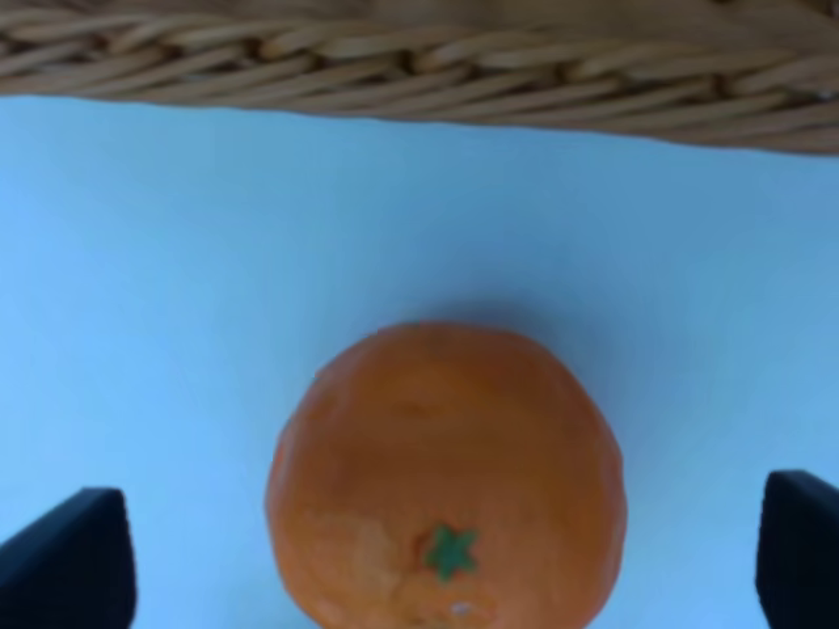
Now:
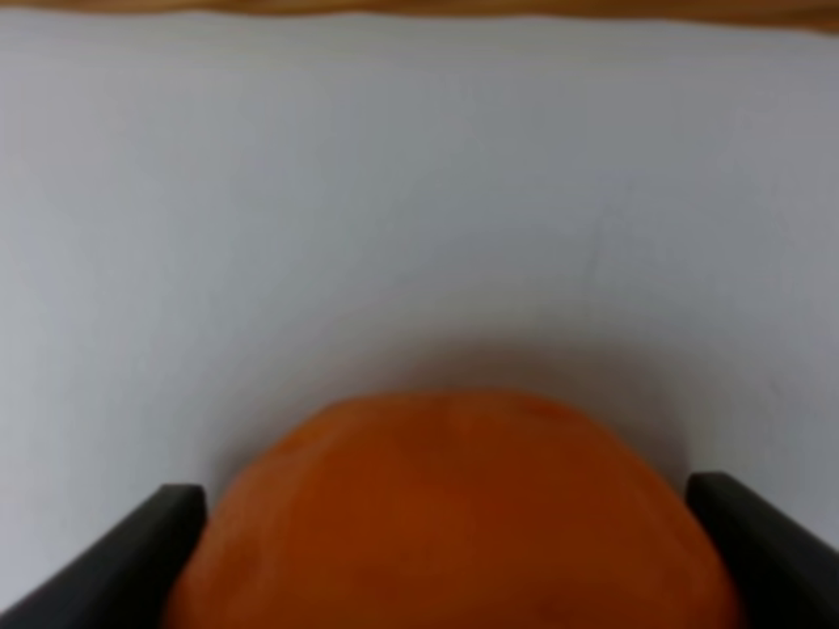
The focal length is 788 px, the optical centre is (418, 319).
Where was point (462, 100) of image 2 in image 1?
[479, 146]
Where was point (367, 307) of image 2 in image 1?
[410, 280]
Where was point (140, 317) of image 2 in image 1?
[261, 280]
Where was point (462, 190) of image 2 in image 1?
[476, 205]
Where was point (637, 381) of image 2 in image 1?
[589, 339]
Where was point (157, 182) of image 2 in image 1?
[278, 192]
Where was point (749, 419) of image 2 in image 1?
[664, 369]
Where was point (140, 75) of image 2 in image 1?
[272, 123]
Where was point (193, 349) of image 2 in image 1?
[294, 302]
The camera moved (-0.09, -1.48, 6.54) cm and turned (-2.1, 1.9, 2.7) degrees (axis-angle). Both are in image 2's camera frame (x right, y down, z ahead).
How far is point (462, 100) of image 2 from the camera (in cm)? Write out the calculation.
Same point in image 1: (479, 146)
Lens distortion: small
Corrected for the turn = (479, 146) rotated by (2.1, -1.9, -2.7) degrees = (444, 114)
Shift in x = 444 - 462 = -18 px
Pixels from centre = 444 - 418 = 26 px
Depth = (focal length · move right - pixels from centre · move ahead) / shift = (788 · (-0.09) - 26 · 6.54) / (-18) = (-70.92 - 170.04) / (-18) = -240.96 / (-18) = 13.4 cm
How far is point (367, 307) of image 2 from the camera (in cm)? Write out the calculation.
Same point in image 1: (410, 280)
Lens distortion: small
Corrected for the turn = (410, 280) rotated by (2.1, -1.9, -2.7) degrees = (381, 252)
Shift in y = 252 - 307 = -55 px
Pixels from centre = 252 - 319 = -67 px
Depth = (focal length · move down - pixels from centre · move ahead) / shift = (788 · (-1.48) - (-67) · 6.54) / (-55) = (-1166.24 - (-438.18)) / (-55) = -728.06 / (-55) = 13.2 cm
